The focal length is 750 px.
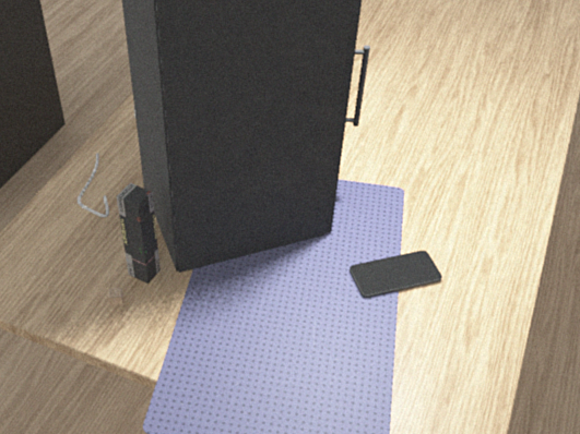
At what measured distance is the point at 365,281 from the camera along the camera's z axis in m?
1.298

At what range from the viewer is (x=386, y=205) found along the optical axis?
1449 millimetres

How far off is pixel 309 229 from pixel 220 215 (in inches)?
7.51

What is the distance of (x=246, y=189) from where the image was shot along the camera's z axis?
4.014 feet

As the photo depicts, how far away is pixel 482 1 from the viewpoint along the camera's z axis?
203.6 centimetres

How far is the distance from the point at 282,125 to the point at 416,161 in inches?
18.73

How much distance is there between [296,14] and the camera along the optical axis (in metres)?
1.029

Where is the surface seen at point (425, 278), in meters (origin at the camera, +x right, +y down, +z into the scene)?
(0.235, 0.107, 1.311)

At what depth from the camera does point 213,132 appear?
1115mm

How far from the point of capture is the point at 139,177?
1.473 metres

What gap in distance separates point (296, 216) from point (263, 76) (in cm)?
31.4

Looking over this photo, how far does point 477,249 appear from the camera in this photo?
138.2 centimetres

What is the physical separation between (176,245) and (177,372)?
0.217m

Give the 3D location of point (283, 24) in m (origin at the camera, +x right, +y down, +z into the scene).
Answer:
(-0.009, -0.264, 1.032)

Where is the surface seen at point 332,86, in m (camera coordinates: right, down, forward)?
(0.064, -0.198, 1.143)

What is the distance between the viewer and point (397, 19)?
195.0 centimetres

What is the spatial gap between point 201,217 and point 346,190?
0.359 meters
